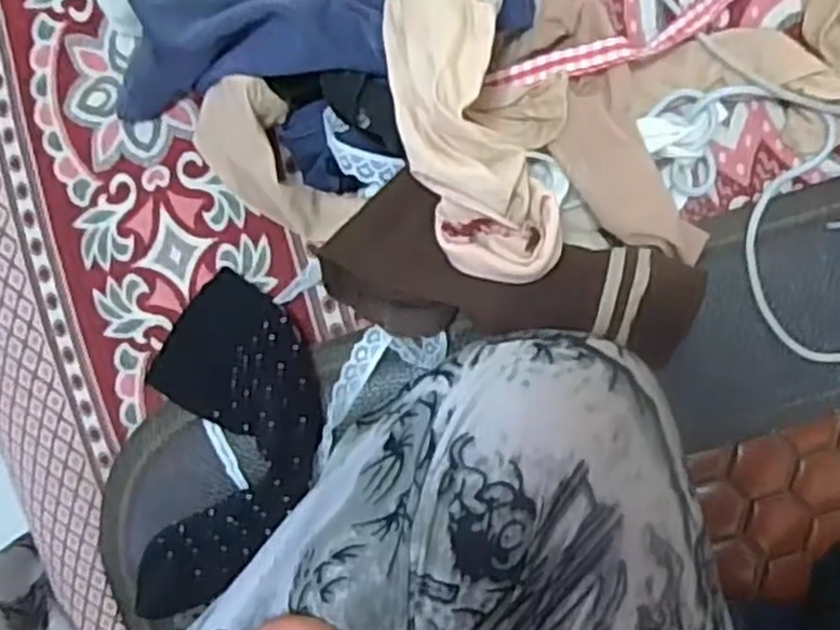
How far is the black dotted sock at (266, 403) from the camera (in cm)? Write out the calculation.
Endpoints: (222, 270), (205, 606)
Physical size ≈ 18.3 cm
Size in the image = √((222 - 205)² + (606 - 270)²) = 336 px
Focal length ≈ 790 px
Depth = focal length · physical size / size in the image = 790 · 18.3 / 336 = 43.0 cm
